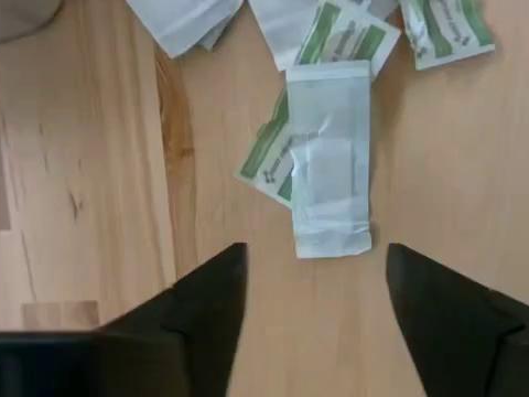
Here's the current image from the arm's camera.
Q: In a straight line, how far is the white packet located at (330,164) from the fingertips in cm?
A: about 6 cm
